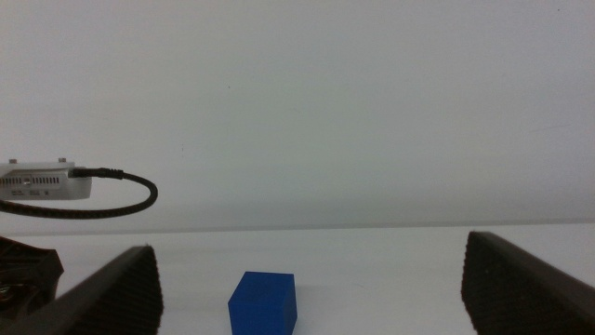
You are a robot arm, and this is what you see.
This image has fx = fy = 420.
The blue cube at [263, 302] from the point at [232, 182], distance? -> 11.9 in
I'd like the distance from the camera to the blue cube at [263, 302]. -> 14.9 in
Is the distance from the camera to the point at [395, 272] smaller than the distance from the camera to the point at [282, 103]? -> yes
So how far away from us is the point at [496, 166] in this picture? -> 24.4 in
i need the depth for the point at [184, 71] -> 23.7 in
